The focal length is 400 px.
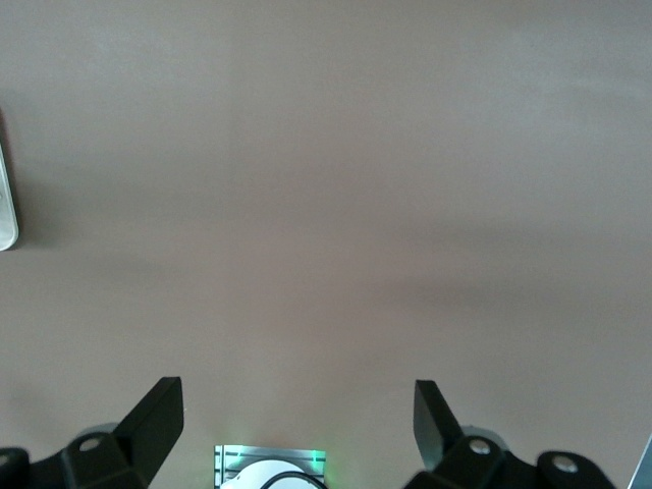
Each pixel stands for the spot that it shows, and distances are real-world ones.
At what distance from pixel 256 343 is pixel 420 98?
0.434 meters

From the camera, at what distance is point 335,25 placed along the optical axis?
48.9cm

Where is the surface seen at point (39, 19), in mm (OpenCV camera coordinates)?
(-357, -279, 483)

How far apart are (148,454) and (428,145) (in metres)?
0.499

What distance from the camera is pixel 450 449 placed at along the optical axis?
107mm

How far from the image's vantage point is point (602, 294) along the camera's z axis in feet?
1.989

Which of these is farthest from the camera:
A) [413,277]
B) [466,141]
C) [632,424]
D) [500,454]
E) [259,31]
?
[632,424]

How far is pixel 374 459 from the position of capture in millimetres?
699

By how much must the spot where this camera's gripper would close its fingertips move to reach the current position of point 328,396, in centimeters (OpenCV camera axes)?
(1.1, 19.1, 49.1)

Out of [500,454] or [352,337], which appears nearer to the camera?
[500,454]

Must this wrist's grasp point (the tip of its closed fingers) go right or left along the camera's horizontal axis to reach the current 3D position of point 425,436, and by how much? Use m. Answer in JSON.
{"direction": "right", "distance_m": 0.043}

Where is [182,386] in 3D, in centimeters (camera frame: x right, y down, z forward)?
(-24.0, 23.1, 64.5)

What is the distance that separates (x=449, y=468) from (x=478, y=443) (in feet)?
0.044

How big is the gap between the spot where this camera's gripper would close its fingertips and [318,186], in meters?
0.412

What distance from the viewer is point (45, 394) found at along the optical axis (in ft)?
2.116

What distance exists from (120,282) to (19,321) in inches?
7.00

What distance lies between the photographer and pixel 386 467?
70.4 cm

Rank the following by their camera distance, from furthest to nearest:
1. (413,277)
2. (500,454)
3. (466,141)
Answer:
(413,277), (466,141), (500,454)

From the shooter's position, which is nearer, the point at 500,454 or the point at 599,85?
the point at 500,454

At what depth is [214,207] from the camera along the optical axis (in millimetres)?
556

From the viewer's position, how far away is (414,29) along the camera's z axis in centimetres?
49.2

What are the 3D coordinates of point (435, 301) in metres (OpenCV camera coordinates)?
(0.164, 0.084, 0.605)

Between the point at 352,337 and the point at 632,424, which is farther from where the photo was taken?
the point at 632,424

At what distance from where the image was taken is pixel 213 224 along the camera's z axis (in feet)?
1.849

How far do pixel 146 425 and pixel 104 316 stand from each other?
0.568 meters

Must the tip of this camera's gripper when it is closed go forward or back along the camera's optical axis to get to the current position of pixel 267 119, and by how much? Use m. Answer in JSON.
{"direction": "forward", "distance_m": 0.358}

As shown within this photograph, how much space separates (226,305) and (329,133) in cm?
29.6
